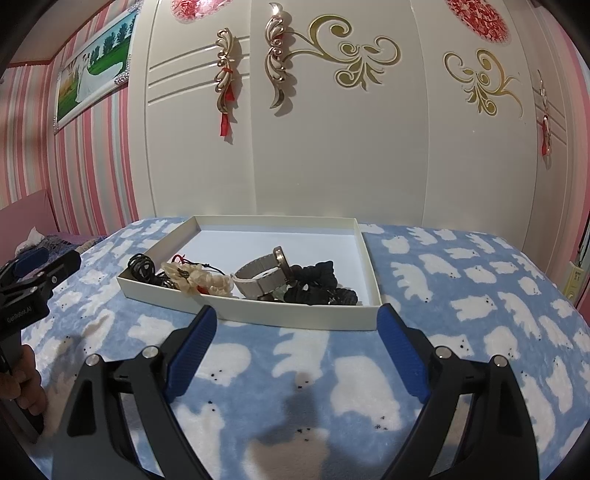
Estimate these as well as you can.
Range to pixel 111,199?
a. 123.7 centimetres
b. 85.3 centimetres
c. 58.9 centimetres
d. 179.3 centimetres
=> a
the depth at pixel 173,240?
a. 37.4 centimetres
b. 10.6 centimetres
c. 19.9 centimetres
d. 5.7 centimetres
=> a
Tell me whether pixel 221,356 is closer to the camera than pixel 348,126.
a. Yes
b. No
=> a
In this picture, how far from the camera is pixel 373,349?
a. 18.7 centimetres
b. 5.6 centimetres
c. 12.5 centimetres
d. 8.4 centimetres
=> a
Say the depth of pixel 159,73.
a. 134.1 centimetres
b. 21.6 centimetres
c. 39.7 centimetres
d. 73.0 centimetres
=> c
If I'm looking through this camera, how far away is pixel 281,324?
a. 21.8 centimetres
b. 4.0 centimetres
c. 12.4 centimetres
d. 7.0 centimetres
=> a
